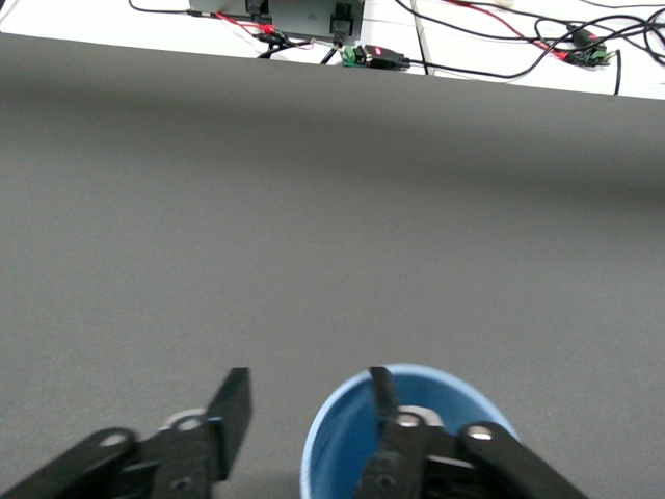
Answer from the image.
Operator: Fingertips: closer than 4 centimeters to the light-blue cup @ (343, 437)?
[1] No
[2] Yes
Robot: 2
